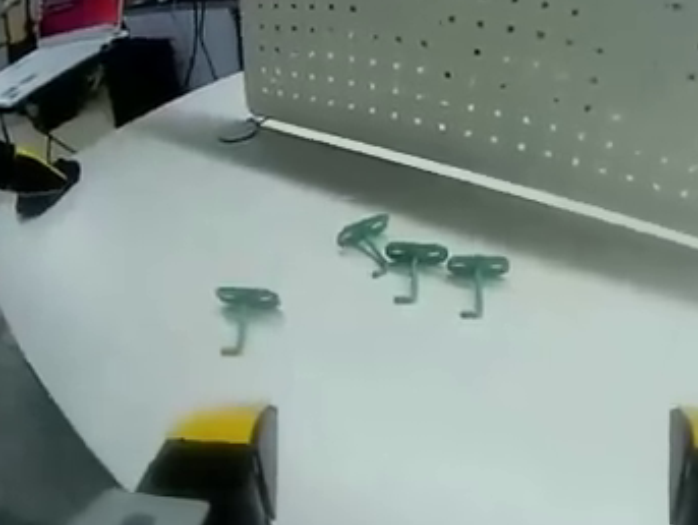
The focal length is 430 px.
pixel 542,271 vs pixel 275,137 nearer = pixel 542,271
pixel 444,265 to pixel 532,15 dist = 21.1 centimetres
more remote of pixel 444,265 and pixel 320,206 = pixel 320,206
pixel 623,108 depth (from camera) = 27.4 centimetres
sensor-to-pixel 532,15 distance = 27.3 centimetres
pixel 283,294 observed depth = 30.3 centimetres
